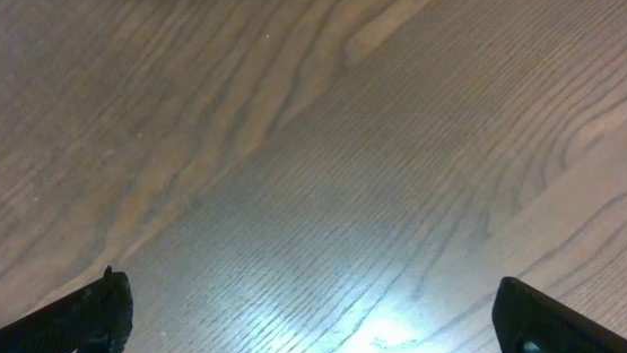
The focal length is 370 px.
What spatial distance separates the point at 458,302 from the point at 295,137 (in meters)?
0.190

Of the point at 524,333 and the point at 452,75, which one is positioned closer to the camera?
the point at 524,333

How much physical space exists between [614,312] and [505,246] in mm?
122

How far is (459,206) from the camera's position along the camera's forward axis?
0.963 ft

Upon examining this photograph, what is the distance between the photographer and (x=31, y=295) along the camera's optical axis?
10.64 inches

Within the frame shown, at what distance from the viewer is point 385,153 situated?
283 millimetres

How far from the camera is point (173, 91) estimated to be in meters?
0.263

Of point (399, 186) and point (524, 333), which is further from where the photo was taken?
point (399, 186)

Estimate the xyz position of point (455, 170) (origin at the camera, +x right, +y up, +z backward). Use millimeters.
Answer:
(112, 5, -289)

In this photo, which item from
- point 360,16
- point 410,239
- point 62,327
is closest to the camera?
point 62,327

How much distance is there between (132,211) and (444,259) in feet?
0.803

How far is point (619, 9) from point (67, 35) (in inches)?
16.45

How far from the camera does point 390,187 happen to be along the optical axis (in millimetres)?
286

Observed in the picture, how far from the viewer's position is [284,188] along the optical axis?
0.278 metres

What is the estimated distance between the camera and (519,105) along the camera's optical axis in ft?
0.946

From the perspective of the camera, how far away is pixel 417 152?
0.285 m

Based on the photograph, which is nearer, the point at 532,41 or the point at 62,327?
the point at 62,327

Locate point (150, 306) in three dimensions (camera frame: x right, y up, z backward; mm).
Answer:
(-124, -99, -279)

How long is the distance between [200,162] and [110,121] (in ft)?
0.229

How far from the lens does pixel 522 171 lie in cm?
29.5

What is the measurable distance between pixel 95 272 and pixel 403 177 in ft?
0.803

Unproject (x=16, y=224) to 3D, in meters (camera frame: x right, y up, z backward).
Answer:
(-0.216, -0.035, -0.263)

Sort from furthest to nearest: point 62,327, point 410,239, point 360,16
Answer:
1. point 410,239
2. point 360,16
3. point 62,327
